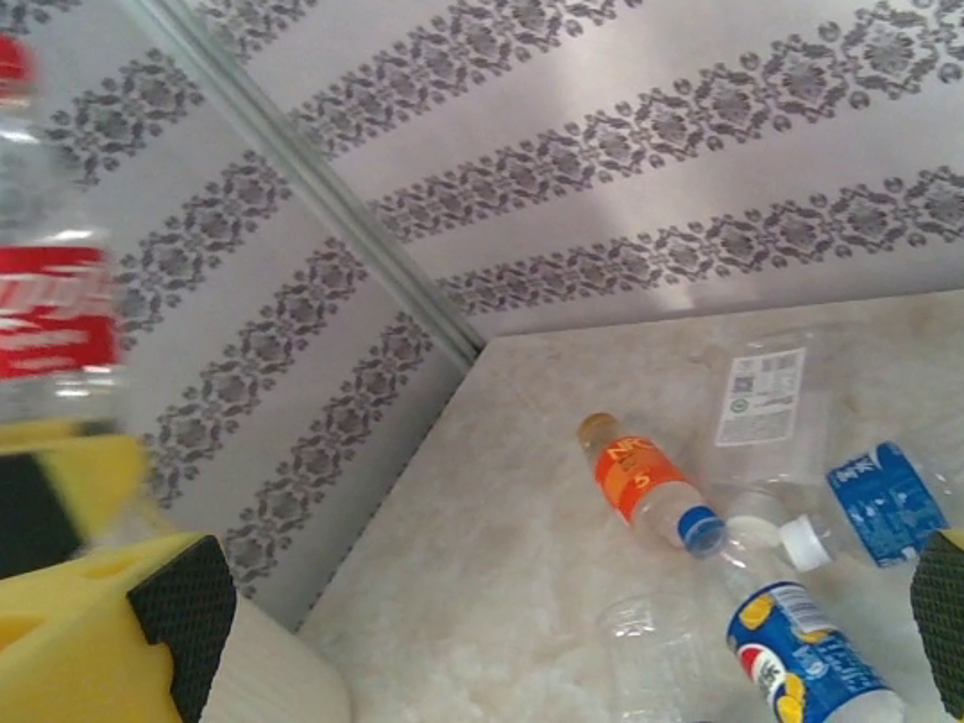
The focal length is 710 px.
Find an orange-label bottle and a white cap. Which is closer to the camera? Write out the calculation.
Orange-label bottle: pixel (632, 467), depth ≈ 52.8 cm
White cap: pixel (807, 552), depth ≈ 42.1 cm
Comparison: 42.1 < 52.8
Closer: white cap
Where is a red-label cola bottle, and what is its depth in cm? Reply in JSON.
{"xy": [59, 373], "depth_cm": 24.7}
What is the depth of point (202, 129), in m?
0.765
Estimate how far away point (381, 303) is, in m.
0.908
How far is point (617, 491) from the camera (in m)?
0.526
